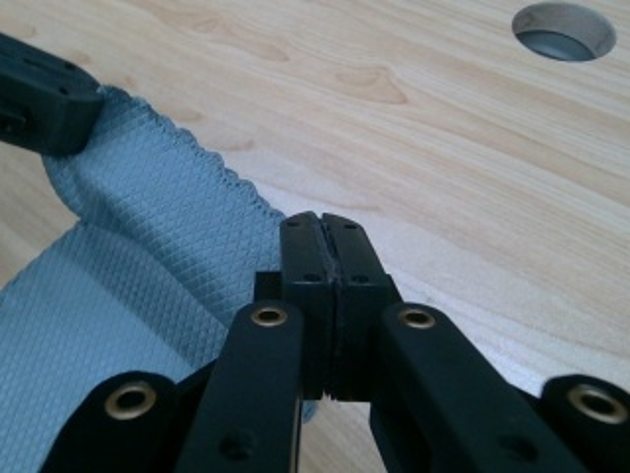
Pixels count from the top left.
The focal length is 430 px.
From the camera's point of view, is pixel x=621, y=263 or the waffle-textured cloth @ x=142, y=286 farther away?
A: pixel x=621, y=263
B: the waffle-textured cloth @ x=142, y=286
A

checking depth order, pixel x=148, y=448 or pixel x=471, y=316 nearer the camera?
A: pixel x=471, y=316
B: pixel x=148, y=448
B

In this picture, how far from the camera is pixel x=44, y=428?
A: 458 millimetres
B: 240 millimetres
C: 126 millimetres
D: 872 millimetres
C

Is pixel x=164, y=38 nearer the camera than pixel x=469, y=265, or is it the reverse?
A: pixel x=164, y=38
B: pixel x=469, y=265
B

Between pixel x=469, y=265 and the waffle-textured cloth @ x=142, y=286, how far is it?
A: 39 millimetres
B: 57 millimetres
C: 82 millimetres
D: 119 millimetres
D

